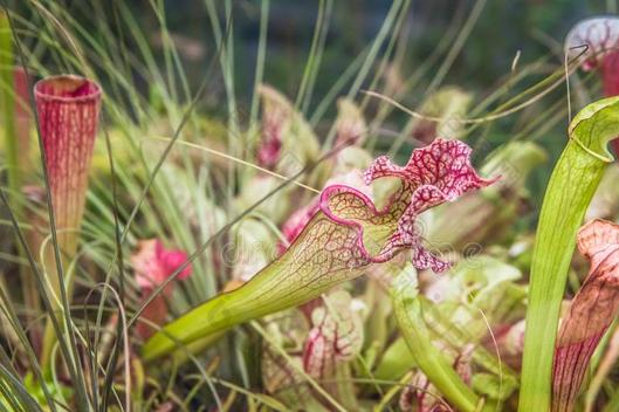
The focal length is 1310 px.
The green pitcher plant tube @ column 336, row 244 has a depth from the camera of 73.4 centimeters.
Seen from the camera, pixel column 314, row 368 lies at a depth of 84.3 centimeters.
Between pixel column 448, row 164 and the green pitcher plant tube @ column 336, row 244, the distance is 7.9 centimeters.
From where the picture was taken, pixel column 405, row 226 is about 70.7 centimeters away.
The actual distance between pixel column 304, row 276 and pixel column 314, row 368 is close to 11.0 centimeters.
